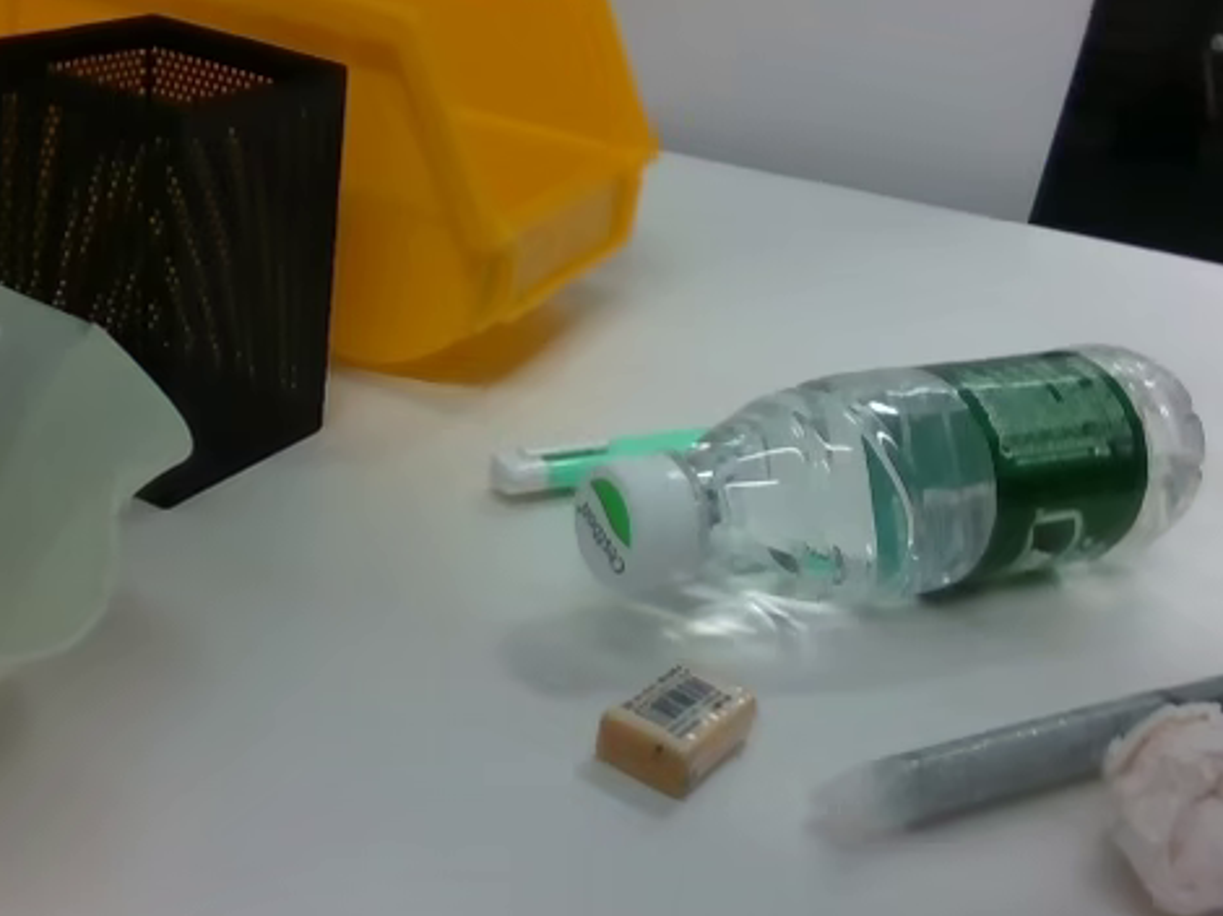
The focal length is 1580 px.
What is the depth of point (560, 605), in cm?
40.7
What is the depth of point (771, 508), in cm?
37.4
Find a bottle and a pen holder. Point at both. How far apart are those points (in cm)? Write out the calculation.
Bottle: at (870, 485), depth: about 38.1 cm
Pen holder: at (154, 157), depth: about 38.1 cm
Gap across the image: about 18.9 cm
Depth gap = 38.1 - 38.1 = 0.0 cm
Straight-line distance = sqrt(gap across the image^2 + depth gap^2) = sqrt(18.9^2 + 0.0^2) = 18.9 cm
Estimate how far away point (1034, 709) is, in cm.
38.9
